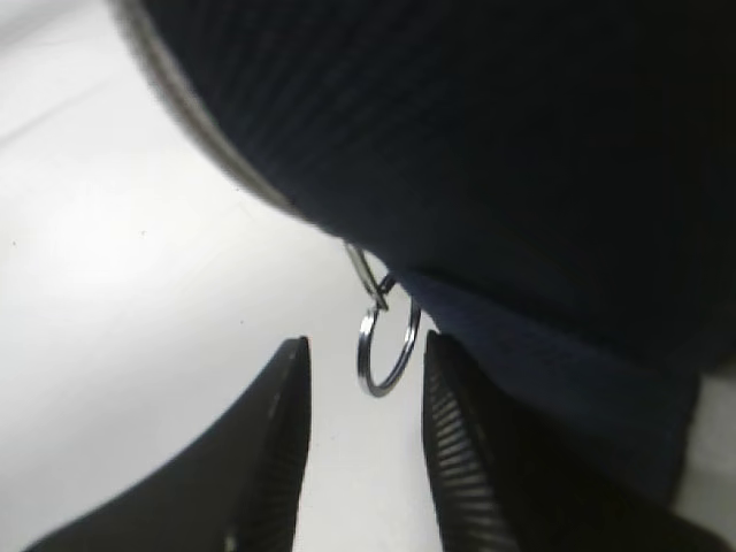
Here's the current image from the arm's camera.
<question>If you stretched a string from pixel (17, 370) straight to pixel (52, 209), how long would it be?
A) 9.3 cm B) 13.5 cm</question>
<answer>A</answer>
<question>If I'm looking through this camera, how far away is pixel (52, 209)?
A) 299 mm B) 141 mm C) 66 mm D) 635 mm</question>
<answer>A</answer>
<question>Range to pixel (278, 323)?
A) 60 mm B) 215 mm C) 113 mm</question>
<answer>B</answer>
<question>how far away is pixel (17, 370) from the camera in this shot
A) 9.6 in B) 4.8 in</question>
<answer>A</answer>
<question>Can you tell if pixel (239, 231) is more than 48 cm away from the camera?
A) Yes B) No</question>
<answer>B</answer>
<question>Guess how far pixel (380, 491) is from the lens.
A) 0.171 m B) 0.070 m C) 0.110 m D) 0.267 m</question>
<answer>A</answer>
